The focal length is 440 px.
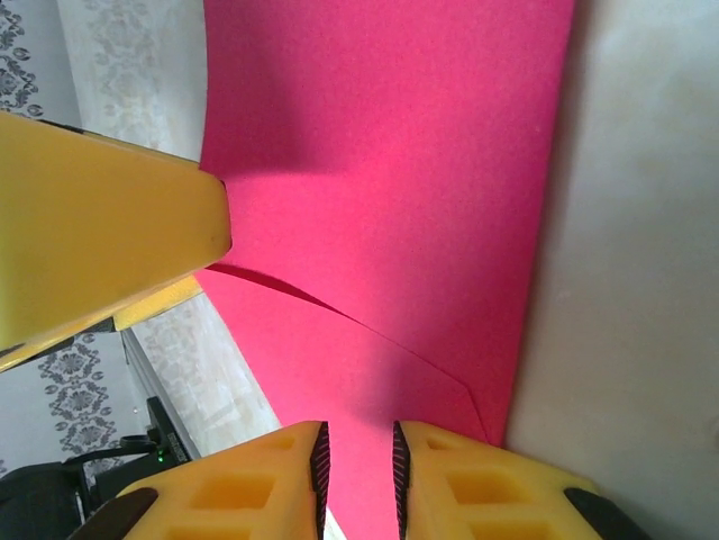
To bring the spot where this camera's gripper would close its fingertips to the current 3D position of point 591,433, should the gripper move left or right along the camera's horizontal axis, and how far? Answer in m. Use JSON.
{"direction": "right", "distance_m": 0.033}

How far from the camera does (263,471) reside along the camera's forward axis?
6.9 centimetres

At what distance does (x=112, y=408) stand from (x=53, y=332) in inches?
27.51

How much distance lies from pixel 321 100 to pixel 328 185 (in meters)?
0.02

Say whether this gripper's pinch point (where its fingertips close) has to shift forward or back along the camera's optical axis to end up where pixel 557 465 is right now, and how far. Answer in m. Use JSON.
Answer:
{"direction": "back", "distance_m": 0.023}

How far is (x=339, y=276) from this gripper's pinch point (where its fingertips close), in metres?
0.04

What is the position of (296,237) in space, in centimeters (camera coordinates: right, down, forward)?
(-1.5, -0.9, 10.7)

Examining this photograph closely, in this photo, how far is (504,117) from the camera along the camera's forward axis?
6.3 centimetres

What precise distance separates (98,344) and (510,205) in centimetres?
68.8

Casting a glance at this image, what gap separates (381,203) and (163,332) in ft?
1.01

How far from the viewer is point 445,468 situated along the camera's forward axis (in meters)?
0.07

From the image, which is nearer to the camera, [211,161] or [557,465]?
[557,465]

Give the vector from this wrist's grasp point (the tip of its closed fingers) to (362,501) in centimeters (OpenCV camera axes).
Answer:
(0.0, 2.5, 2.4)

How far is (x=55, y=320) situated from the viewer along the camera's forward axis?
63 millimetres

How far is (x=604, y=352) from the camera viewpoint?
6.0 centimetres

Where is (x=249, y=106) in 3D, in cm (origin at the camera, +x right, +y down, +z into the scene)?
(-2.7, -4.2, 11.0)

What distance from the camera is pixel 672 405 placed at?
0.06 m

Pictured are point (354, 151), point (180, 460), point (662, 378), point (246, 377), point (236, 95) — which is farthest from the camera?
point (180, 460)

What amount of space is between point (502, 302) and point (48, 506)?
0.39m

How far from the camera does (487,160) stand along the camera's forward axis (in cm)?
6.7

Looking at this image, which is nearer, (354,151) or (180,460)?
(354,151)

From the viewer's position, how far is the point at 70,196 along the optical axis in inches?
2.51

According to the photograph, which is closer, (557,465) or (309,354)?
(557,465)

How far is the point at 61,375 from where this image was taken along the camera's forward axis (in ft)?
1.97

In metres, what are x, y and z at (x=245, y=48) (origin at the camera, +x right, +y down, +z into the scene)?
(-0.028, -0.055, 0.107)

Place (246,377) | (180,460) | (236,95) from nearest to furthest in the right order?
(236,95)
(246,377)
(180,460)

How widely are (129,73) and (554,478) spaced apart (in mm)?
298
